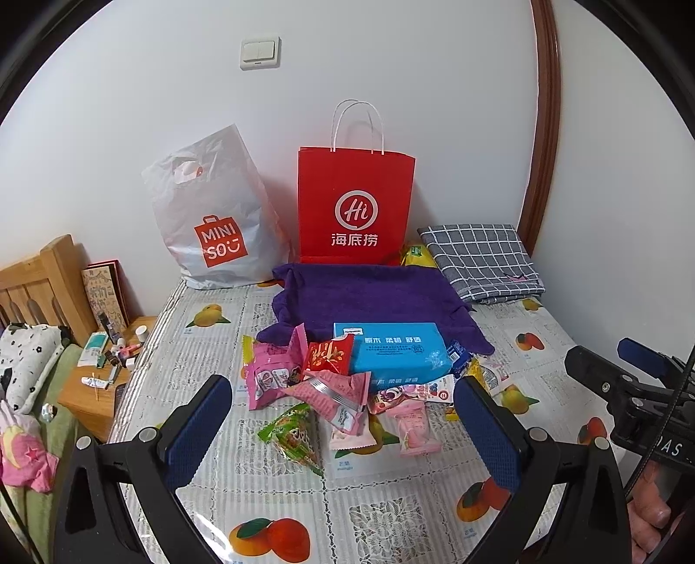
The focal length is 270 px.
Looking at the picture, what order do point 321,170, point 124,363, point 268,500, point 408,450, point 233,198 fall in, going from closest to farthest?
point 268,500 < point 408,450 < point 233,198 < point 321,170 < point 124,363

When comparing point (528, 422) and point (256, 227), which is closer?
point (528, 422)

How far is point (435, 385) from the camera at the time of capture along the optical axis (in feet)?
1.074

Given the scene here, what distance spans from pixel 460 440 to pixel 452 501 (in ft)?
0.281

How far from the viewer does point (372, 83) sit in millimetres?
454

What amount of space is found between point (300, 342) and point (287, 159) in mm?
424

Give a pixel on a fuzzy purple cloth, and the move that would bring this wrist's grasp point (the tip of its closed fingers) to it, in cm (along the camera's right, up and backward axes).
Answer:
[369, 295], offset (5.4, 4.6, -40.7)

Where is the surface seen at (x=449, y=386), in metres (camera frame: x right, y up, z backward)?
(0.144, -0.115, -0.327)

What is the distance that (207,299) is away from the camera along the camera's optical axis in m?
0.497

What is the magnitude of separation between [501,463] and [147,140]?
78.0cm

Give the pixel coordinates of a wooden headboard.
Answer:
(38, 278)

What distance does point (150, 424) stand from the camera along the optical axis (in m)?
0.261

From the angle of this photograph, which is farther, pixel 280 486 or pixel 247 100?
pixel 247 100

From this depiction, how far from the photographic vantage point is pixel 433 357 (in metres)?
0.334

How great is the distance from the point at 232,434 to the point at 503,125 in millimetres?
915

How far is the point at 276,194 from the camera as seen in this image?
1.907 ft

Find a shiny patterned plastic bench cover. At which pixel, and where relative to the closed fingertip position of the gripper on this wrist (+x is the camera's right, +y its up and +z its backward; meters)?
[391, 512], offset (0.052, -0.190, -0.085)

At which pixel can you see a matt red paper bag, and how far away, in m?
(355, 208), 0.501 m

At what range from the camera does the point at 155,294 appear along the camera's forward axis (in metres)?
0.675

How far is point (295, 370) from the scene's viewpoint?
1.058 feet

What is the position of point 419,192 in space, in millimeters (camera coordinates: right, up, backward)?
(198, 281, -627)
